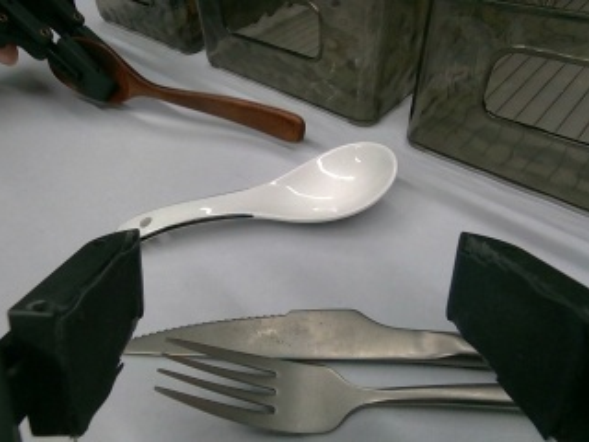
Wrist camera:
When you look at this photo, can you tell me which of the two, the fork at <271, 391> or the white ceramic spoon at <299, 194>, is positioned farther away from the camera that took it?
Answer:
the white ceramic spoon
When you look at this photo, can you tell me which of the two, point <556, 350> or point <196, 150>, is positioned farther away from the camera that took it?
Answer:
point <196, 150>
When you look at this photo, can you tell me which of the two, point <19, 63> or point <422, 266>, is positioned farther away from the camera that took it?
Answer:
point <19, 63>
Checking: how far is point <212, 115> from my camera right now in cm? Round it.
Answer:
24 cm
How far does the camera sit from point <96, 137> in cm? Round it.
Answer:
25 cm
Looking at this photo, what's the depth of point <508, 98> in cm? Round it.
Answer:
25 cm
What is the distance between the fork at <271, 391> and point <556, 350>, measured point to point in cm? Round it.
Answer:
9 cm
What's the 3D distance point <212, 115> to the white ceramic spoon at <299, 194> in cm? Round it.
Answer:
9 cm
